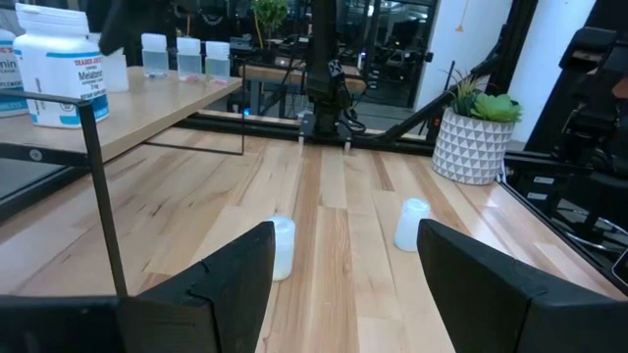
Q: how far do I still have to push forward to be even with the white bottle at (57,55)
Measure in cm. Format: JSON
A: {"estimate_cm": 14.3}
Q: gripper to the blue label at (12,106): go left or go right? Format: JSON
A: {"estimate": "left"}
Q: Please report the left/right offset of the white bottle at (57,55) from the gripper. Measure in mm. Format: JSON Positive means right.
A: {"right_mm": -196}
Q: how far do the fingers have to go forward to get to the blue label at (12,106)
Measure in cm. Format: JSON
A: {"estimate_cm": 15.5}
